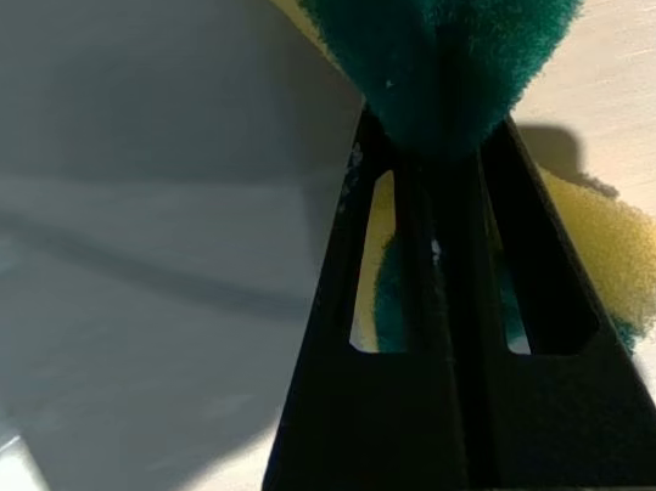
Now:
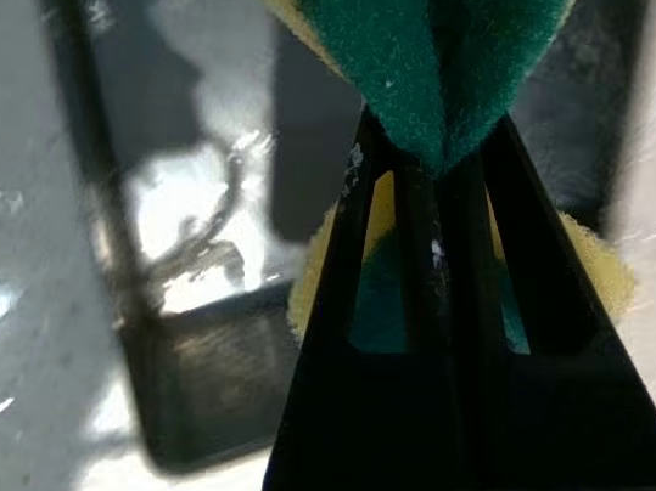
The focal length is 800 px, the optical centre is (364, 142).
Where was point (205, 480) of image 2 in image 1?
out of view
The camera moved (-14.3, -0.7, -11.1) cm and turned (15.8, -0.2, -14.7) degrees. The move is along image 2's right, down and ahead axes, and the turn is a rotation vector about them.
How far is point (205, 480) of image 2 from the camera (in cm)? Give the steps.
Same point in image 1: out of view, so can't triangulate
Depth ≈ 32.5 cm
